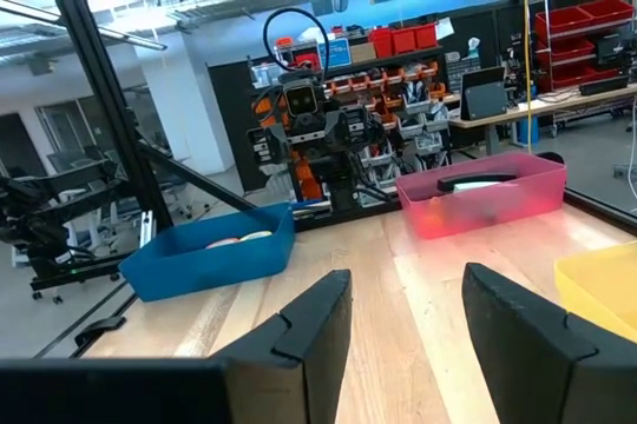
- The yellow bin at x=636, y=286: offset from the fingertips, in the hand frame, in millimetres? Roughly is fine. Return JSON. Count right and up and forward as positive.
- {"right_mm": 236, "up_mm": -131, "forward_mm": 209}
